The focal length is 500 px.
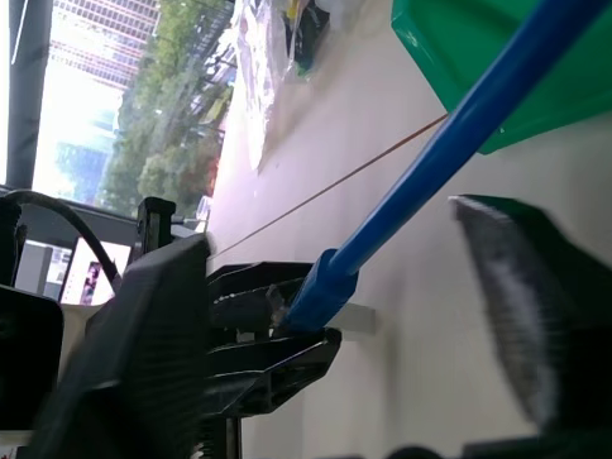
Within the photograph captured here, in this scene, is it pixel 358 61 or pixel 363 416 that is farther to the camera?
pixel 358 61

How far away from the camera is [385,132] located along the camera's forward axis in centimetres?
29.6

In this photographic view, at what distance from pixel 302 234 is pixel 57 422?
30.8 centimetres

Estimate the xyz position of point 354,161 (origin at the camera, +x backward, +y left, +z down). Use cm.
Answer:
(-32.3, -3.1, -4.4)

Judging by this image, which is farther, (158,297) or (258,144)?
(258,144)

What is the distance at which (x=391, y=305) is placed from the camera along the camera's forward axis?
0.231 meters

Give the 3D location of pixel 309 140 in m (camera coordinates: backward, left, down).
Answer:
(-0.410, -0.002, -0.073)

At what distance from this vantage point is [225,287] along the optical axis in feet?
0.529

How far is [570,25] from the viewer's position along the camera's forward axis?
68mm

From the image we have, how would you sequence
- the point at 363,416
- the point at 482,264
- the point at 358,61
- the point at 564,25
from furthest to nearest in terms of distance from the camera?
the point at 358,61
the point at 363,416
the point at 482,264
the point at 564,25

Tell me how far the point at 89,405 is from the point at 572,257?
0.073m

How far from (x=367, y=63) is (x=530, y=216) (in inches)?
11.11

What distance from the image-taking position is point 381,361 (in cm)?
22.6

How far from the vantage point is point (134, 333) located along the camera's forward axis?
7.0 centimetres

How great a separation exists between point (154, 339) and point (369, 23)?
0.340 m

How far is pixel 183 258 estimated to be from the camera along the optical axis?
91 mm

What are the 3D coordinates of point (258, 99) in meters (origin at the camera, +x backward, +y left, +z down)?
(-0.506, 0.049, -0.134)

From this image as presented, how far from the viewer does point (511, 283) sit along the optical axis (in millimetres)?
81

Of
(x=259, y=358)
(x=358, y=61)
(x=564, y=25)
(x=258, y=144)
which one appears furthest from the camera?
(x=258, y=144)

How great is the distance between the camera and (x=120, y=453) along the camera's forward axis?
0.229 feet

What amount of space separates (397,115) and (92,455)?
0.842ft

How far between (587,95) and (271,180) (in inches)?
14.15

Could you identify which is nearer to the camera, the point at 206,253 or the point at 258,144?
the point at 206,253
